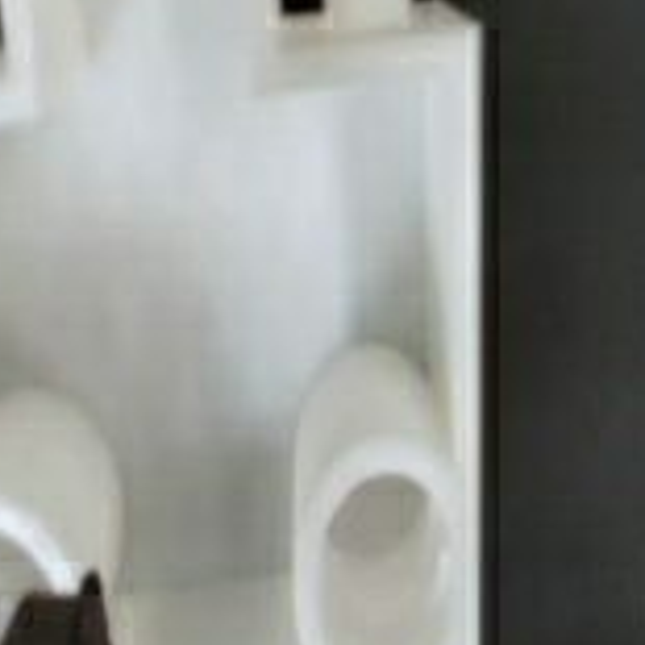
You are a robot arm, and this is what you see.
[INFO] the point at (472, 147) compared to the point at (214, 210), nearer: the point at (472, 147)
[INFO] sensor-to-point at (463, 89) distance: 104mm
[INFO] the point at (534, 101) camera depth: 132mm
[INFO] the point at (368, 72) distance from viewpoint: 101mm
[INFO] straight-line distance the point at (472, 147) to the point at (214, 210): 53mm
